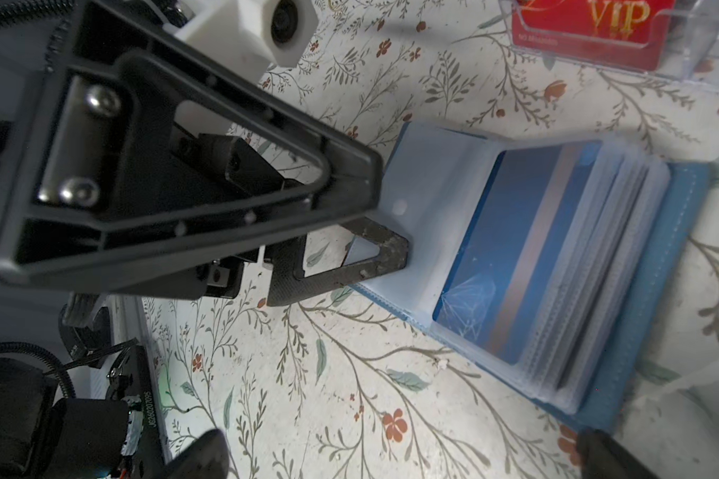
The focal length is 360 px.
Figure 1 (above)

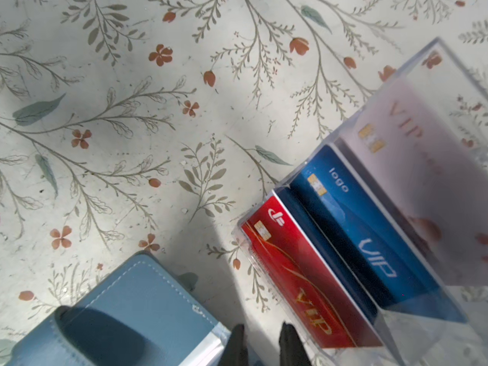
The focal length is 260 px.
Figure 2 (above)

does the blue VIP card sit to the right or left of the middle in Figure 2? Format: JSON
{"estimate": "right"}
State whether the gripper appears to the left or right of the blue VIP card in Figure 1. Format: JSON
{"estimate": "left"}
